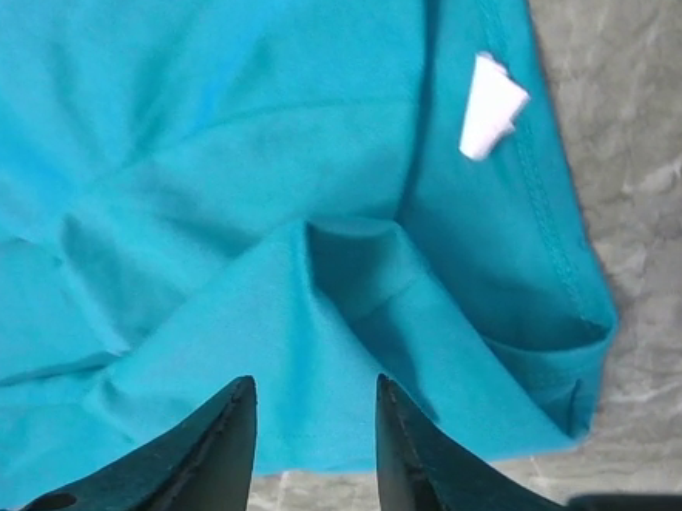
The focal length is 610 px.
In the photo, the teal cloth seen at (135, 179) is found to the left of the gripper.
For the fingertips to be even with the teal cloth, the arm must advance 10.9 cm.
